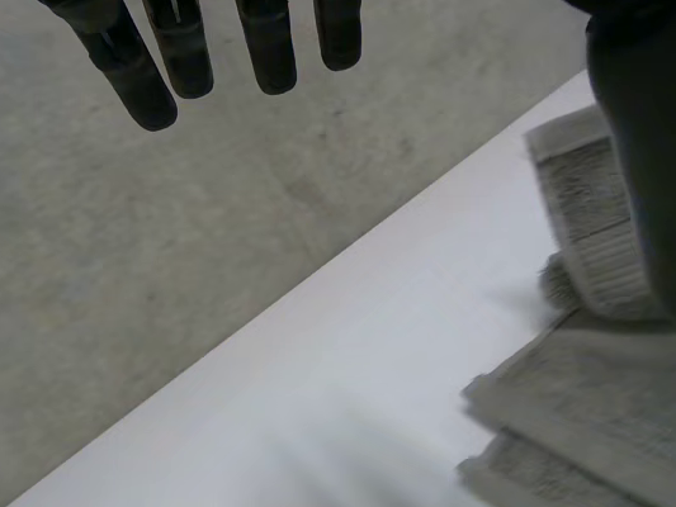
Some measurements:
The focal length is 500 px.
Which is further into the scene, the surface at (633, 259) or the surface at (122, 271)?
surface at (122, 271)
I'm trying to tell which is farther from the camera, the surface at (183, 418) or the surface at (587, 224).
surface at (183, 418)
How long would a straight line from the surface at (633, 259) to the surface at (122, 271) be? Measure in inches. Just the number.
20.8
10 in — is the surface at (354, 108) closer than that to the camera? (Y/N)
N
Can you tell how far the surface at (293, 275) is from the camera? Measure in inches. Just the number.
27.0
Compute the depth of the surface at (212, 235) in camera coordinates. Measure in inches. Just the number.
25.0
